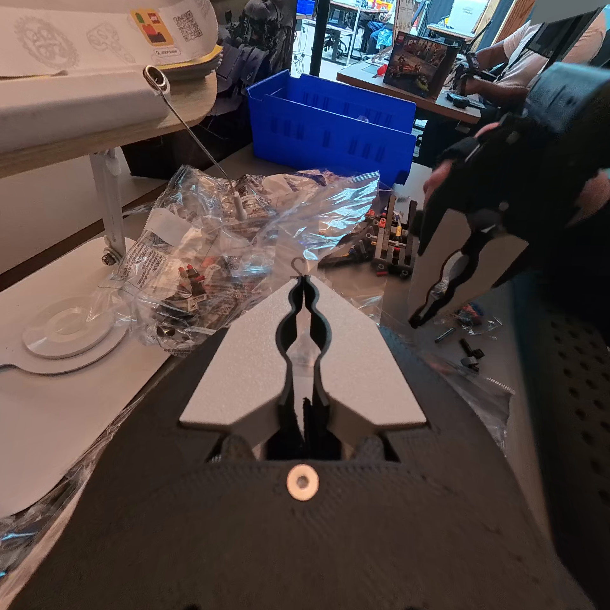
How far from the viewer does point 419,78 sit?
1276 millimetres

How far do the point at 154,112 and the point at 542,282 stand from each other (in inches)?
17.85

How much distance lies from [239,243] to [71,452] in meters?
0.215

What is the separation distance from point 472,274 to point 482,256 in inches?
0.60

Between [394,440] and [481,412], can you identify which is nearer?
[394,440]

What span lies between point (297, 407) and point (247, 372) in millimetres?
149

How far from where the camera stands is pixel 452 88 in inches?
57.76

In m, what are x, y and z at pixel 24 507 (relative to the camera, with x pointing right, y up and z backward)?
(-0.167, -0.121, -0.152)

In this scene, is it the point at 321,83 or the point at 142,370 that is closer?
the point at 142,370

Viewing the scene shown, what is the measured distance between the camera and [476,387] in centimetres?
25.5

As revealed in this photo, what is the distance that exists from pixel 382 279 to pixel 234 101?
1.303 ft

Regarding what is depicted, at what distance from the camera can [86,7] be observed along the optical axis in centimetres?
12.3

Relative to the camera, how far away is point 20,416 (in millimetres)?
180

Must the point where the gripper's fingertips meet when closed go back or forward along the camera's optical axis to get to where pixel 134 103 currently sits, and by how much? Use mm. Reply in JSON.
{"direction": "back", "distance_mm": 20}

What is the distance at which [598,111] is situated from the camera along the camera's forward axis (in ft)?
0.321

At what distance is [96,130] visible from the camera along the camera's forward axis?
0.130 m

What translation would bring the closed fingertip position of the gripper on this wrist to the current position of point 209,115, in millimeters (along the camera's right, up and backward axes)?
(-149, 280, -248)

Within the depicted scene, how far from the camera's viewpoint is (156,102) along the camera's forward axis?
0.462 feet

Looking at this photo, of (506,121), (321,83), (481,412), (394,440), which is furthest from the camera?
(321,83)

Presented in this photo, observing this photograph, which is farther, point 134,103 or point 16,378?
point 16,378

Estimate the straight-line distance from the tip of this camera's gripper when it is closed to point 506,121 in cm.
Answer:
16.8

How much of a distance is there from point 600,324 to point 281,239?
40.8 centimetres

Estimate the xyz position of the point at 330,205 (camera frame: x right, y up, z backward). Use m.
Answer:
(0.035, 0.134, -0.345)

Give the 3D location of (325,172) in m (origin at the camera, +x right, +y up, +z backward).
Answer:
(0.033, 0.214, -0.413)

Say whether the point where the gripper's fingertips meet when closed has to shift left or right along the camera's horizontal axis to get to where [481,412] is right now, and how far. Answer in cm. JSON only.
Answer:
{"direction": "right", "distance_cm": 16.5}

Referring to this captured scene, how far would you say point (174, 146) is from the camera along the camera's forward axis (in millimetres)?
364

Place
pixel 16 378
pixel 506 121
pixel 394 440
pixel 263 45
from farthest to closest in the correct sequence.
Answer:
pixel 263 45
pixel 16 378
pixel 506 121
pixel 394 440
